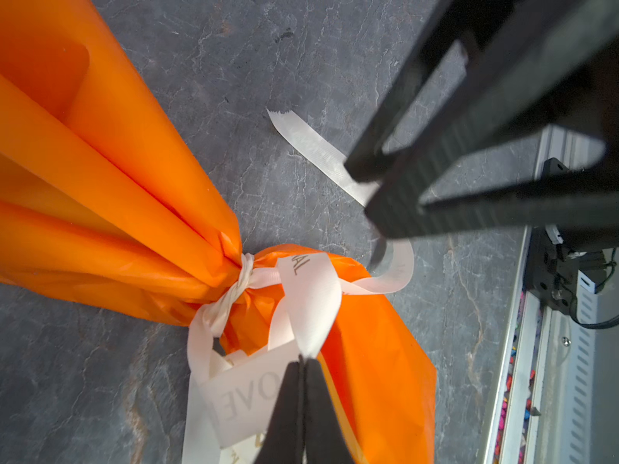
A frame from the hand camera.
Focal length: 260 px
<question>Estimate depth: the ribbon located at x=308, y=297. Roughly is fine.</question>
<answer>4 inches.</answer>
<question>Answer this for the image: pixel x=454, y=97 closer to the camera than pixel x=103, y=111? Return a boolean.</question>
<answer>true</answer>
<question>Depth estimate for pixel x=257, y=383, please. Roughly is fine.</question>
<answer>Its depth is about 4 inches.</answer>
